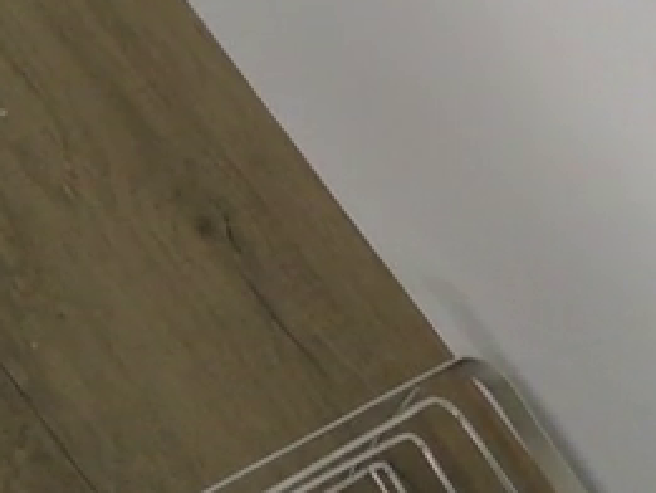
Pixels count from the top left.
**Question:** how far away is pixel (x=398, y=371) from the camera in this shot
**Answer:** 55.8 centimetres.

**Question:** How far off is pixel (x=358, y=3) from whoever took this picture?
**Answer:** 53.8 centimetres.

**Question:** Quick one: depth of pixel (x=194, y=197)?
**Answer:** 55.0 centimetres.

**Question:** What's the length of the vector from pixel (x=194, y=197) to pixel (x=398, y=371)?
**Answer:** 14.9 centimetres.

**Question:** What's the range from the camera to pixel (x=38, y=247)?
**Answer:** 48.8 centimetres.

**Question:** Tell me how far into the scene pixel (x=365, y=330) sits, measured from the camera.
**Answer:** 56.1 centimetres.

